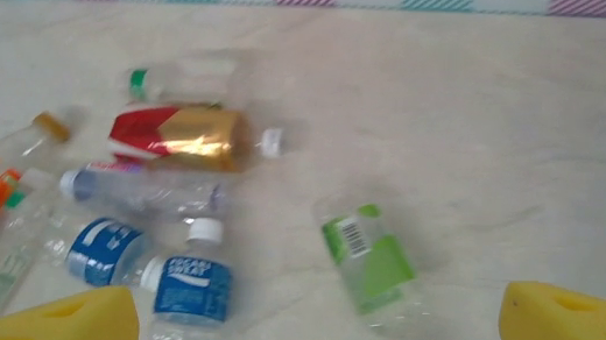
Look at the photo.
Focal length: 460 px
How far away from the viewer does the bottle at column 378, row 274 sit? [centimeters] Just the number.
36

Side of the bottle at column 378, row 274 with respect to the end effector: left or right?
right

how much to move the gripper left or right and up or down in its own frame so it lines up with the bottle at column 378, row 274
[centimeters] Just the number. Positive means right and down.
5, 19

